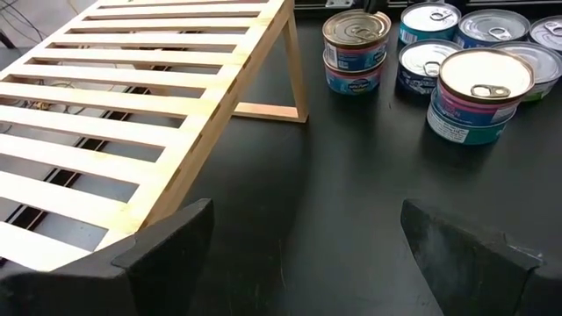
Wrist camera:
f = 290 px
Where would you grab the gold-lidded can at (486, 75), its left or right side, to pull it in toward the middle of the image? left
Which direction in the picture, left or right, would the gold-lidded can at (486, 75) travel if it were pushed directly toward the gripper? left
